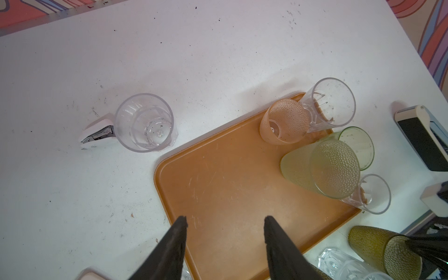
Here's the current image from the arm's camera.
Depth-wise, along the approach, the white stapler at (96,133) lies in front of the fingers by 197 mm.
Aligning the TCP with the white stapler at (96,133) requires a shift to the left.
